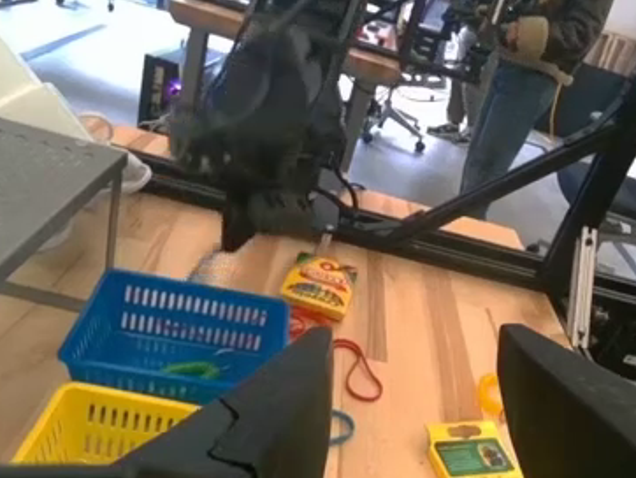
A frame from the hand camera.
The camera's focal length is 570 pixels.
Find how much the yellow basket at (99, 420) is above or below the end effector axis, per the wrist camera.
down: 0.172 metres
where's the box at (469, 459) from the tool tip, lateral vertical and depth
right: 0.069 metres, down: 0.263 metres, forward: 0.277 metres
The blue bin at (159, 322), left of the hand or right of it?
left
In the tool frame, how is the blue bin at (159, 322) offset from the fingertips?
left: 0.190 metres, down: 0.167 metres, forward: 0.331 metres
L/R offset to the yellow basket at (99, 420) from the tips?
left: 0.184 metres
